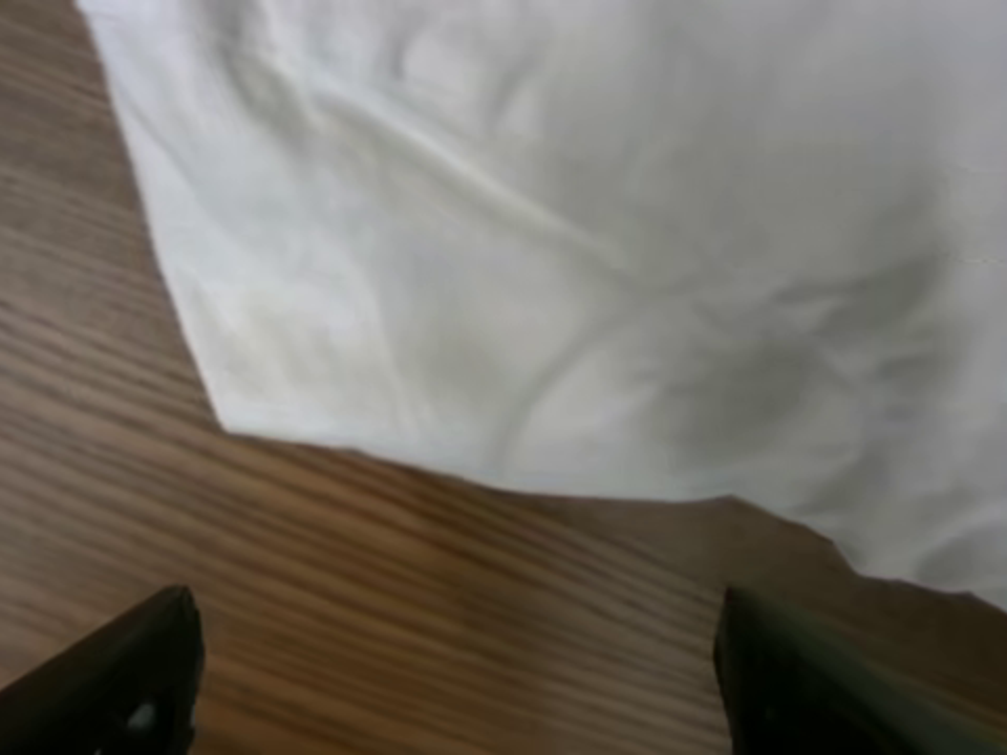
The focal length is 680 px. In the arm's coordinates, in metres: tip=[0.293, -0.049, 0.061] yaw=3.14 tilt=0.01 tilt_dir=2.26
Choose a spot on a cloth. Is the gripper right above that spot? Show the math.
Cloth: pixel (661, 250)
Where the gripper would land: (459, 382)
Error right in the image ≈ 0.043 m
Error up in the image ≈ 0.032 m
Image right, in the arm's axes = (cos(yaw), sin(yaw)) = (cos(3.14), sin(3.14)) = (-1.000, 0.002)
Image up, in the arm's axes = (-sin(yaw), cos(yaw)) = (-0.002, -1.000)
Move = error right × image right + error up × image up = 0.043 × (-1.000, 0.002) + 0.032 × (-0.002, -1.000) = (-0.043, -0.032) m
New position = tip + move = (0.293, -0.049) + (-0.043, -0.032) = (0.250, -0.081) m
Length of the move = √((-0.043)² + (-0.032)²) = 0.054 m
Lined up (within 0.02 m)? 0.054 ≥ 0.02, so no
